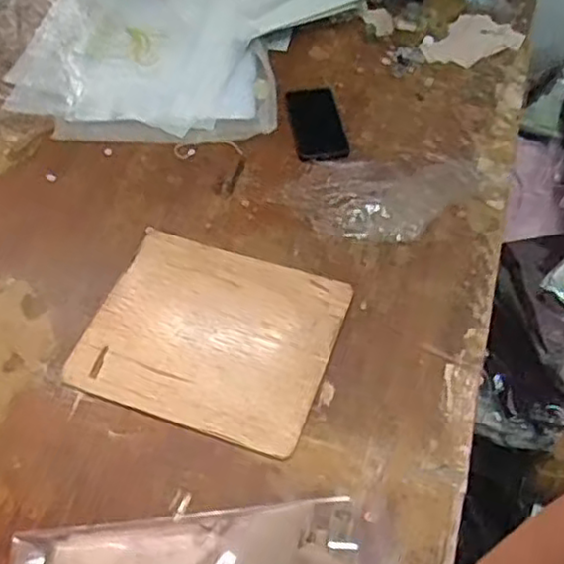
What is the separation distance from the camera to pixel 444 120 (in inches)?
41.80

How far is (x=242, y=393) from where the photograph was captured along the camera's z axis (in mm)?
770

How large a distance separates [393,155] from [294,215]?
19.9 cm

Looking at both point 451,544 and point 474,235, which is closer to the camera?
point 451,544

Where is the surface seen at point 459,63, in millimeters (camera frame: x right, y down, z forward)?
(298, -366, 1159)

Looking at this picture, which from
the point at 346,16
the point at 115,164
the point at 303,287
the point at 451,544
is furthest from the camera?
the point at 346,16

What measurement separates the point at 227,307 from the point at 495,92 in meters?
0.582

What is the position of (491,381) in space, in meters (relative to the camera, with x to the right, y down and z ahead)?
(0.403, 0.192, 1.320)

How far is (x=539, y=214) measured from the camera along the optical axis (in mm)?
1277

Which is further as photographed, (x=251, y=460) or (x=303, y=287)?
(x=303, y=287)

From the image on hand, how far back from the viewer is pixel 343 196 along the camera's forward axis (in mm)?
938

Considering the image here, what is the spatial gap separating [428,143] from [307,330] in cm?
38.4

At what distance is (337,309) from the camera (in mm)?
843

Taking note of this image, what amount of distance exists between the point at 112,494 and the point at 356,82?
2.460ft

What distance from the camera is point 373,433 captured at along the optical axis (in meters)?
0.746

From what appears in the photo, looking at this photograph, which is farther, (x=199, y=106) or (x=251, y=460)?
(x=199, y=106)

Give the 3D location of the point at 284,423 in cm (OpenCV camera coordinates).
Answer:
(0.3, 15.6, 74.7)

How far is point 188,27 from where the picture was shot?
1.141 m

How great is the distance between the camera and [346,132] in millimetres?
1045

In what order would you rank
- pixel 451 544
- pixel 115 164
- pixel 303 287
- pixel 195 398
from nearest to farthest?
1. pixel 451 544
2. pixel 195 398
3. pixel 303 287
4. pixel 115 164

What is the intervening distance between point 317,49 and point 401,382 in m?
0.651

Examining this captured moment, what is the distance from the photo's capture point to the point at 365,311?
843 mm

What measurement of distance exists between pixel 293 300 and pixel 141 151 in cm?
35.4
